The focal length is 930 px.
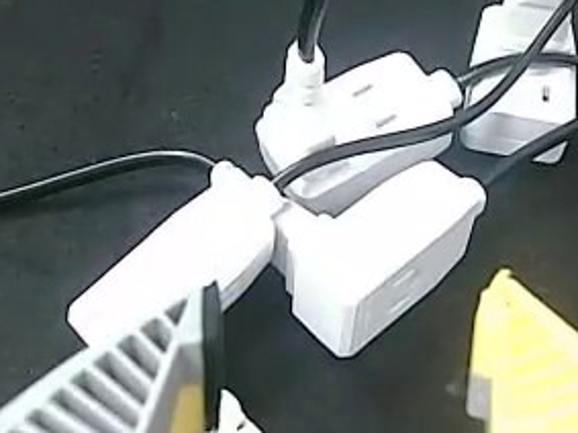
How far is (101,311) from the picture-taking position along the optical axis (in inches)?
7.96

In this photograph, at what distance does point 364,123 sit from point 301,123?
23mm

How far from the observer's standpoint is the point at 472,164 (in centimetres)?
26.7

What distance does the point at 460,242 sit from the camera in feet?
0.78

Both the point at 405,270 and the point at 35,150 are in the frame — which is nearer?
the point at 405,270

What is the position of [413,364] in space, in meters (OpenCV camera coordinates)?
(0.031, 0.036, 0.233)

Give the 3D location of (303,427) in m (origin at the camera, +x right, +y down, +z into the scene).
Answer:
(0.003, 0.049, 0.222)

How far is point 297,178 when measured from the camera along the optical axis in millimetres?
228

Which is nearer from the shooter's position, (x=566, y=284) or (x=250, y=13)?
(x=566, y=284)

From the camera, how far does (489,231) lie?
25.6cm

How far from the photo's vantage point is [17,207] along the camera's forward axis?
0.25m

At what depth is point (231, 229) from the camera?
0.21m

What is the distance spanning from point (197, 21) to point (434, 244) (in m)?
0.12

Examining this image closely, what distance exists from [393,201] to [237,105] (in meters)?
0.07

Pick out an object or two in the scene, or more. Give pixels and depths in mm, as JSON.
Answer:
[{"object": "long plug", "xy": [166, 266], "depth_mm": 207}, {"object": "socket block", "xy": [380, 258], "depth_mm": 217}]

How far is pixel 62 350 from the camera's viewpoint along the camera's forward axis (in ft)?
0.74

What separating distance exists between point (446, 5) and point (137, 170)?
0.12 m

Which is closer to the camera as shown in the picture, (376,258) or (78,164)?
(376,258)
